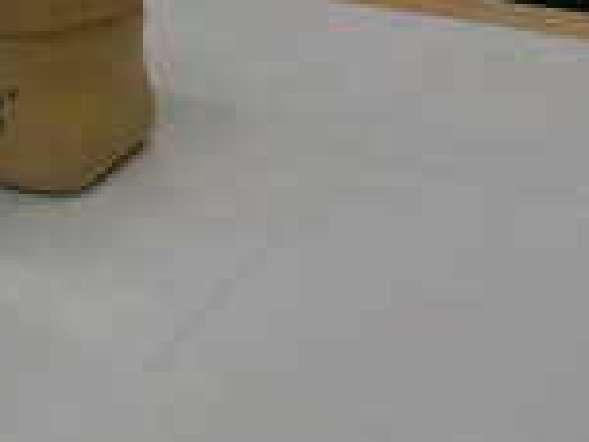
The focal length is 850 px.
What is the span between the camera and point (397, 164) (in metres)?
0.304

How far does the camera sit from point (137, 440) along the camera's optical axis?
19.5 cm

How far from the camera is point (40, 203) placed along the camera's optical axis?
28.4 centimetres

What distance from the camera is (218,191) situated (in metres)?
0.290

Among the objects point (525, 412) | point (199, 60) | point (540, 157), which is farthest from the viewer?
point (199, 60)

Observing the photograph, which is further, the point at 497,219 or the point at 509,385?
the point at 497,219

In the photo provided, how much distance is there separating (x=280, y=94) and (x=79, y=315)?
0.514 feet

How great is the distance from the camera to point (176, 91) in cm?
36.1

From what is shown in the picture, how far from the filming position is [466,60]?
385mm

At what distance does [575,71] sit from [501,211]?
12.9 cm

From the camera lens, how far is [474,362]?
216mm

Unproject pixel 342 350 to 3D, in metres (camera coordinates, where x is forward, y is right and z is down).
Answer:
(0.220, 0.013, 0.034)

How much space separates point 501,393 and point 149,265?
109mm

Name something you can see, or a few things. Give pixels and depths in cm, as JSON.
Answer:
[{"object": "pot", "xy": [29, 52], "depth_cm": 25.8}]

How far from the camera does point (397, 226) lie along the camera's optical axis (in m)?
0.269

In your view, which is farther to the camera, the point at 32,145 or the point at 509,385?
the point at 32,145

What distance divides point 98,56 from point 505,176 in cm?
14.4

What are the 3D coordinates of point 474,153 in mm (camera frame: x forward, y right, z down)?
(310, 66, -25)
